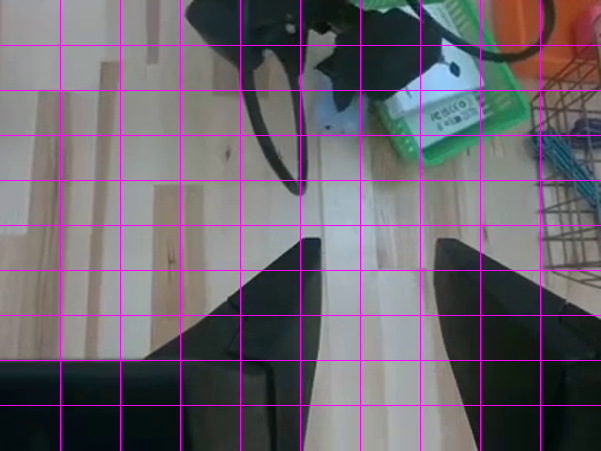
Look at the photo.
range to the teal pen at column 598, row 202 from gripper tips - 39 cm.
